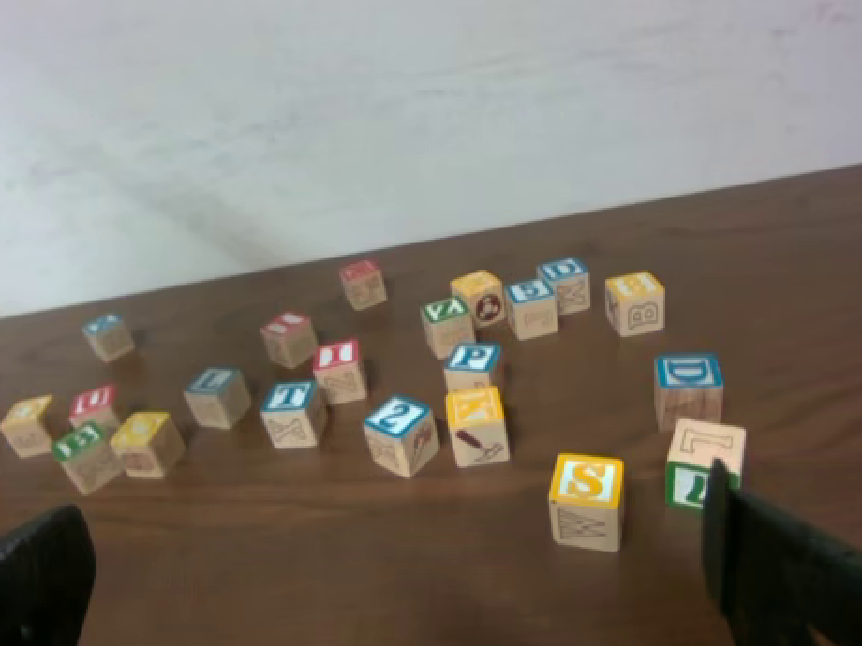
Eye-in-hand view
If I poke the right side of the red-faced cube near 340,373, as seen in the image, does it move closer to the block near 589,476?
no
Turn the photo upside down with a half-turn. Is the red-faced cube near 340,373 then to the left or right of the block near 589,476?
right
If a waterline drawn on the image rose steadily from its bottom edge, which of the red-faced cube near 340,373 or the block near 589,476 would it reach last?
the red-faced cube
